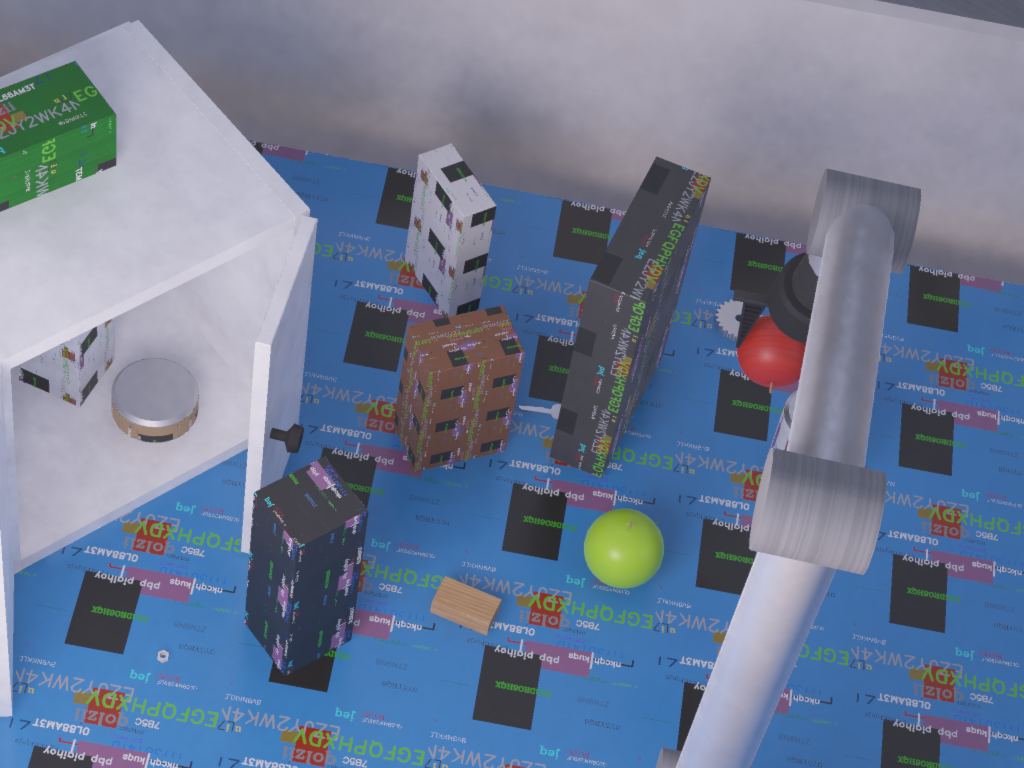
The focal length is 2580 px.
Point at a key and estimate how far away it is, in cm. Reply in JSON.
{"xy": [542, 410], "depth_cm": 262.7}
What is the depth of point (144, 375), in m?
2.53
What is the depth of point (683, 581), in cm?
252.4
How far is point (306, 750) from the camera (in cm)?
236.0
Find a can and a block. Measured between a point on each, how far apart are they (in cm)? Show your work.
Can: pixel (154, 400), depth ≈ 251.6 cm
Block: pixel (465, 605), depth ≈ 245.2 cm
Gap in the image plane ≈ 36.2 cm
Depth gap = 251.6 − 245.2 = 6.4 cm
Distance = √(gap in the image plane² + depth gap²) = √(36.2² + 6.4²) = 36.8 cm
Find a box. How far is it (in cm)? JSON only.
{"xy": [628, 315], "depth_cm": 238.9}
